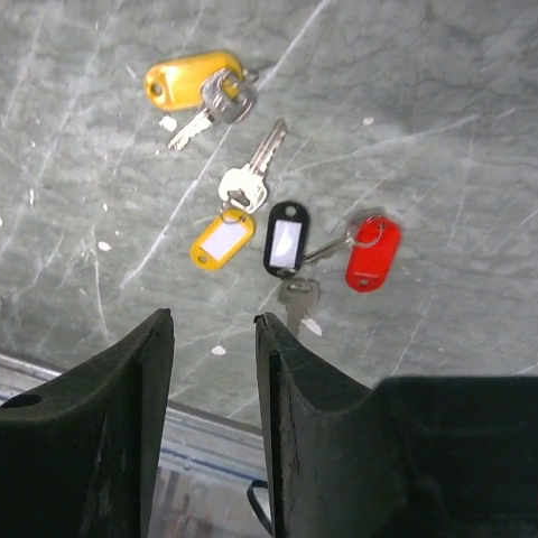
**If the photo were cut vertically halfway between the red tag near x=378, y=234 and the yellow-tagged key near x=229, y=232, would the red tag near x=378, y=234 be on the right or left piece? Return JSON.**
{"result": "right"}

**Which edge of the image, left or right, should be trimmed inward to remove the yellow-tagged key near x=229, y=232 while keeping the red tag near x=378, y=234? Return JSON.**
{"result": "left"}

